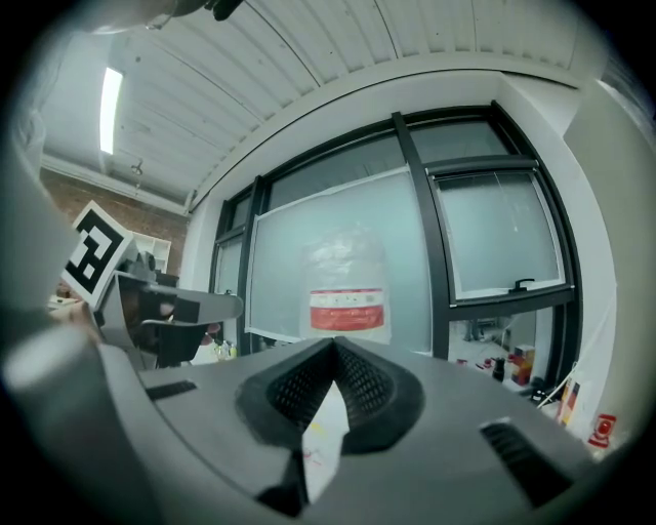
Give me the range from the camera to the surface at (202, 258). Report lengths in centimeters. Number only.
180.1
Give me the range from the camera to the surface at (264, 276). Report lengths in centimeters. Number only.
138.6
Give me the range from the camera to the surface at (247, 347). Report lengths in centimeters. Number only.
135.9
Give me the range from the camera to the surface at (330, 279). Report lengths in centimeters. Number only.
36.7
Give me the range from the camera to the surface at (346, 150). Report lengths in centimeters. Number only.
129.4
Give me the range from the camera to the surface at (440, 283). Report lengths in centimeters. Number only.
66.7
